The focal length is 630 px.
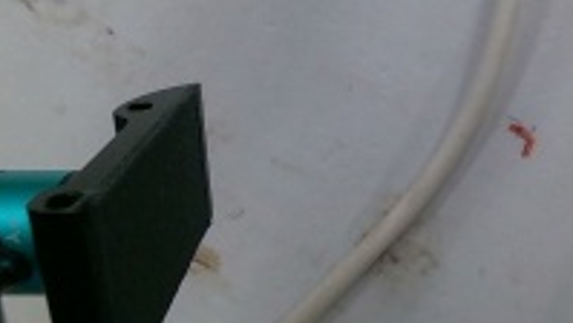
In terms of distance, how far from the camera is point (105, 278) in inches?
3.02

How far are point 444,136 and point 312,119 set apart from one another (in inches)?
1.70

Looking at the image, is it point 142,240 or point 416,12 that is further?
point 416,12

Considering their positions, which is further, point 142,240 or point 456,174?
point 456,174

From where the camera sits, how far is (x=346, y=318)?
0.672 feet

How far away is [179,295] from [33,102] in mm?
82

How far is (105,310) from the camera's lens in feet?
0.26

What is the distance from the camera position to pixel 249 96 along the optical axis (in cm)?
20.8

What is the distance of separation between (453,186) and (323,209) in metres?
0.04

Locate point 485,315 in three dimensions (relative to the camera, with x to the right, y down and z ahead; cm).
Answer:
(6.3, 4.9, 19.6)

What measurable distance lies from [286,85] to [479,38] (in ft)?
0.21

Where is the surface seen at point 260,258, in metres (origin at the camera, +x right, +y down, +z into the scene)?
(-0.008, 0.031, 0.210)

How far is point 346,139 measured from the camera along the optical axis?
7.97 inches

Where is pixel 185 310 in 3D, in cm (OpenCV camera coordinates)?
(-3.2, 4.8, 21.6)

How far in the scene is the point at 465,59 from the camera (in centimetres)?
19.4

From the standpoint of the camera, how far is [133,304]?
0.08 metres

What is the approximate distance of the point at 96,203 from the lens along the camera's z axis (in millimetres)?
74

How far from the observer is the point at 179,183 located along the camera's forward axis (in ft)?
0.33

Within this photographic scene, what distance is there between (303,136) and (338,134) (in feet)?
0.04

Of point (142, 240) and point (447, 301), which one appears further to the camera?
point (447, 301)
